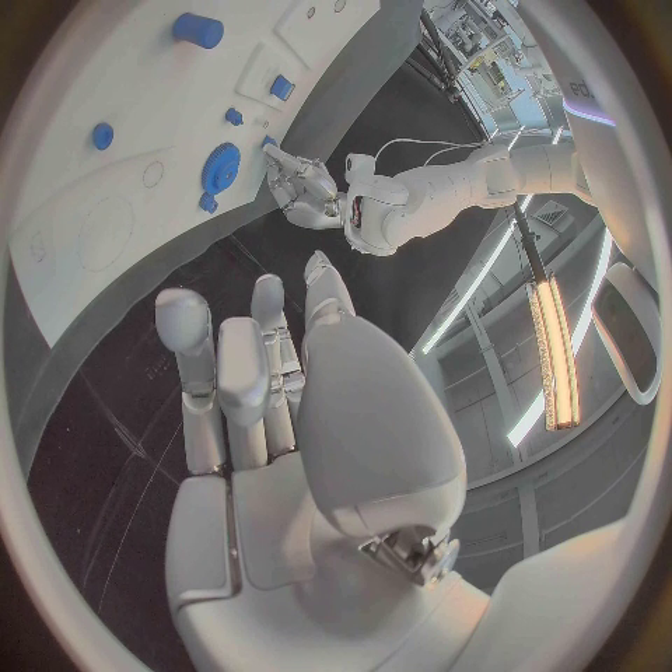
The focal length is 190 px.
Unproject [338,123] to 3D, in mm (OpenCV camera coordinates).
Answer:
(25, -499, 423)

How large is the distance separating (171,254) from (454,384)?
3290 mm

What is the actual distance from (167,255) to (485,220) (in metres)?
1.787

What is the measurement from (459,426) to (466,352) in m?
0.961

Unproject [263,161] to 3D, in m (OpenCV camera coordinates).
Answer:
(-0.121, -0.257, 0.280)

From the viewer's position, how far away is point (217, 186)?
19.5cm

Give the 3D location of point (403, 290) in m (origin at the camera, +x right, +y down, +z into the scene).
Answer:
(0.503, -0.243, 1.210)

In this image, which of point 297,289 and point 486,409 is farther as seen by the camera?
point 486,409

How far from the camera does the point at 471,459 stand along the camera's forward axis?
1.928 metres

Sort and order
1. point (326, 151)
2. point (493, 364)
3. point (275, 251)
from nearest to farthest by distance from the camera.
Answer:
point (326, 151)
point (275, 251)
point (493, 364)

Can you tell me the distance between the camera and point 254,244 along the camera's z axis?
0.812 m

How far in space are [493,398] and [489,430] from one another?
38.5cm

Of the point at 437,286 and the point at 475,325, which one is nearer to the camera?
the point at 437,286

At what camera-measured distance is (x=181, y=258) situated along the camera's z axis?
0.243m

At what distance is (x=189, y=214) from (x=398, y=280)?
119.0 centimetres

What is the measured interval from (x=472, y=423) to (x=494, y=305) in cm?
168.1

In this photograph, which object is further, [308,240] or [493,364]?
[493,364]

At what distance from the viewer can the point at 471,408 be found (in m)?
2.284

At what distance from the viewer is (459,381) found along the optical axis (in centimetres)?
250.5

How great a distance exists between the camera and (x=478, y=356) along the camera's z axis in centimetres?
239.8

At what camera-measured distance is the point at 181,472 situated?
47.0cm

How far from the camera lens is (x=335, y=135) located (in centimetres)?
47.9

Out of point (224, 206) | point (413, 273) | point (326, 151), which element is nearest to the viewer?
point (224, 206)
